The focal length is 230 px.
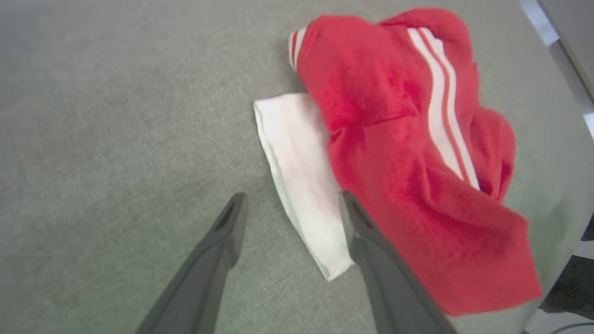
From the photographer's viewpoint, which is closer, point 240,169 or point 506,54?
point 240,169

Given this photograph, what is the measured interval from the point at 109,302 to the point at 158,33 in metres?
0.177

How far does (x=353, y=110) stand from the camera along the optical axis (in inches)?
5.69

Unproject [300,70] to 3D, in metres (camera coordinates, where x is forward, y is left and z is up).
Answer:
(0.162, -0.003, 0.064)

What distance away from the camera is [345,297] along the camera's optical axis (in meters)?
0.154

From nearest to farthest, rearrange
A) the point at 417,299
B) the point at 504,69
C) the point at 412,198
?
the point at 417,299 → the point at 412,198 → the point at 504,69

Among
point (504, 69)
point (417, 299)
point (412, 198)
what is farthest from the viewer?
point (504, 69)

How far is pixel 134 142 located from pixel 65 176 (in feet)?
0.131

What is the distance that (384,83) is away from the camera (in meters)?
0.132

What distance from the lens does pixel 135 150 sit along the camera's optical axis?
5.43 inches

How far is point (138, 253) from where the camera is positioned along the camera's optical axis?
125 millimetres

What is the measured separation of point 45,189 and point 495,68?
1.492ft

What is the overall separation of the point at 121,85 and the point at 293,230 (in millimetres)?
149

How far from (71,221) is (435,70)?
0.770 ft

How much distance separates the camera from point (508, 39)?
32.6cm

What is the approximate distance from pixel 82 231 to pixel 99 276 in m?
0.026

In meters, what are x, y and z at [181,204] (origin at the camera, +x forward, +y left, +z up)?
(0.137, 0.069, -0.027)

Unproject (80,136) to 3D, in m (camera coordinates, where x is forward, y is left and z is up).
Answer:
(0.132, 0.129, 0.014)

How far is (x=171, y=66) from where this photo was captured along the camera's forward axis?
0.160 meters

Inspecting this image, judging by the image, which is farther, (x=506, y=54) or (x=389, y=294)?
(x=506, y=54)

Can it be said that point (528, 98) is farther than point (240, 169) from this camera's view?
Yes

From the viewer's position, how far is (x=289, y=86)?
0.178 meters

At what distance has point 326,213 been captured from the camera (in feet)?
0.505
